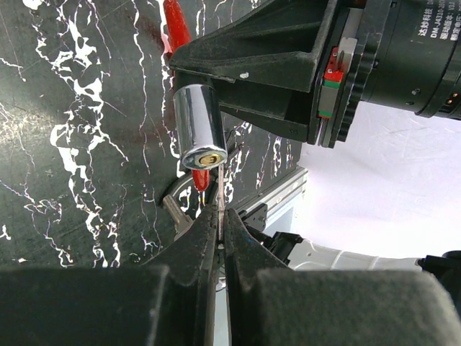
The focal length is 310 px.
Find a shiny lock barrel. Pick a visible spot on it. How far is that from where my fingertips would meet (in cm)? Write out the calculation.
Where the fingertips would meet: at (219, 213), depth ≈ 14.9 cm
Shiny lock barrel: at (195, 101), depth ≈ 16.1 cm
Forward = object depth − fingertip depth = 16.1 − 14.9 = 1.2 cm
Right of the fingertips ≈ -1.3 cm
Down from the fingertips ≈ -5.6 cm
Distance = √(forward² + right² + down²) = √(1.2² + (-1.3)² + (-5.6)²) = 5.9 cm
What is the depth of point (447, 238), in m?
0.63
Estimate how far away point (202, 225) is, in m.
0.12
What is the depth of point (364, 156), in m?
0.68
